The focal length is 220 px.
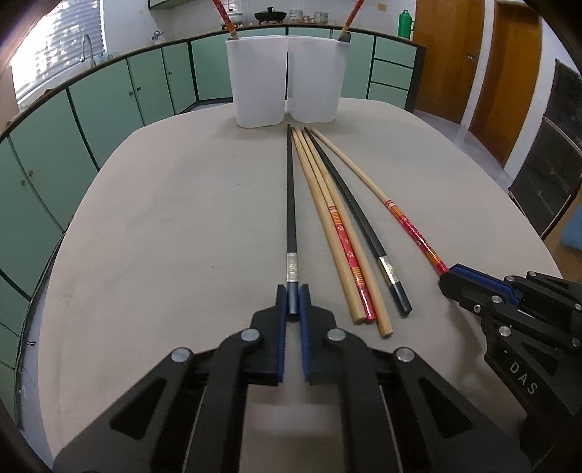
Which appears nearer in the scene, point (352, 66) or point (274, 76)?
point (274, 76)

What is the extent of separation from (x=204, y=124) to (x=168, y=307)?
26.9 cm

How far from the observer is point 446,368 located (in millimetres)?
92

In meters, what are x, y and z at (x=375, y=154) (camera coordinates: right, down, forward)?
(0.093, -0.095, 0.226)

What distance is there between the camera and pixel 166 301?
4.72 inches

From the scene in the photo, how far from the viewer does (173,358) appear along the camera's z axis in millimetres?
64

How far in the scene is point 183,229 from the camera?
156mm

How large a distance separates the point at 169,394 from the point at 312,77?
0.30 m

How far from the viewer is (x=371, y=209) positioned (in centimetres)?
17.0

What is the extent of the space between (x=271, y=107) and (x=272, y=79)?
3.9cm

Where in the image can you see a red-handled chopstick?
(223, 16)

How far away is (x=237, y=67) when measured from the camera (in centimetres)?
18.9

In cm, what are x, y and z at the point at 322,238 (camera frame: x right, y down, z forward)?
(2.0, 0.0, 15.1)

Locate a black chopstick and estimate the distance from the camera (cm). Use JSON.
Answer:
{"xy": [290, 189], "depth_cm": 17.8}

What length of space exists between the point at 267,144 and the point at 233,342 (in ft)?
0.70

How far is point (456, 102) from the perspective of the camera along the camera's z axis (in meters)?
1.78

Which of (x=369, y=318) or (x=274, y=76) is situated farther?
(x=274, y=76)

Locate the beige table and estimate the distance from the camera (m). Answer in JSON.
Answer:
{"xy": [163, 237], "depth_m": 0.151}

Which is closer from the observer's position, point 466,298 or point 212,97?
point 466,298

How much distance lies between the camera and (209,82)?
5.503ft
